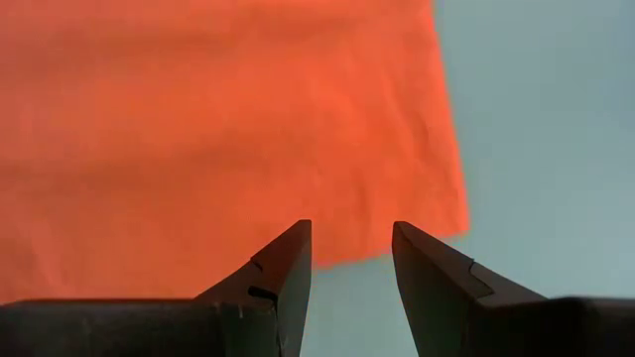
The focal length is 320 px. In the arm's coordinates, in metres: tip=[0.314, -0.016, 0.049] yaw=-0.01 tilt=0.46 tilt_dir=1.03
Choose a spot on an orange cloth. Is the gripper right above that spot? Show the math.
Orange cloth: at (214, 119)
Going straight down, the gripper lands at: (316, 220)
Gap right in the image ≈ -0.049 m
Gap up in the image ≈ 0.049 m
Image right, in the arm's axes = (cos(yaw), sin(yaw)) = (cos(-0.01), sin(-0.01)) = (1.000, -0.010)
Image up, in the arm's axes = (-sin(yaw), cos(yaw)) = (0.010, 1.000)
Move = gap right * image right + gap up * image up = -0.049 * (1.000, -0.010) + 0.049 * (0.010, 1.000) = (-0.049, 0.049) m
Goal = tip + move = (0.314, -0.016) + (-0.049, 0.049) = (0.265, 0.033) m
Length of the move = sqrt((-0.049)^2 + 0.049^2) = 0.069 m
Lined up (within 0.02 m)? 0.069 >= 0.02, so no
